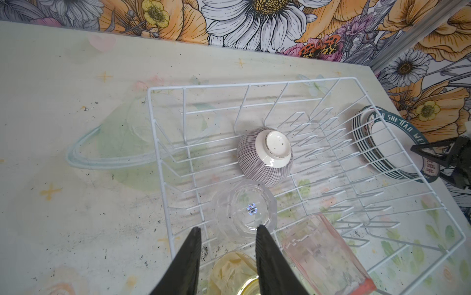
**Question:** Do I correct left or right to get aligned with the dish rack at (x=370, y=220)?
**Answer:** right

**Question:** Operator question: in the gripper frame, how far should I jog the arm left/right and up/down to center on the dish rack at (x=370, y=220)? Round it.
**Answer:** right: 32 centimetres / down: 23 centimetres

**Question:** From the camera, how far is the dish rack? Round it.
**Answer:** about 37 centimetres

